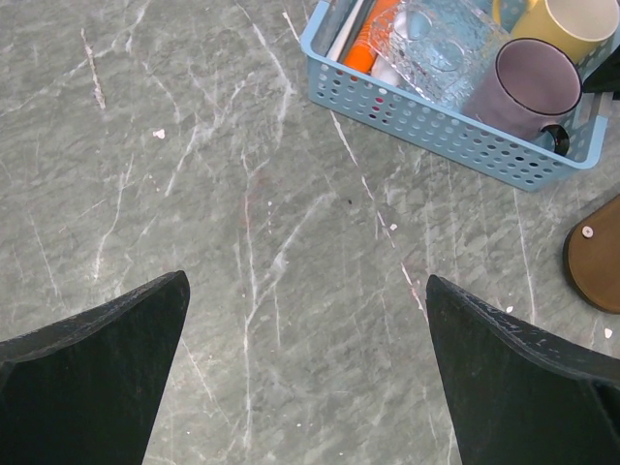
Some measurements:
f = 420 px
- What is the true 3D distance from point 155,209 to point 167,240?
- about 3.4 cm
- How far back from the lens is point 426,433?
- about 37.4 cm
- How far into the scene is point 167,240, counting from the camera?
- about 40.6 cm
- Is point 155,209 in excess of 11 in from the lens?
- yes
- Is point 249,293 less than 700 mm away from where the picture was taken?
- yes
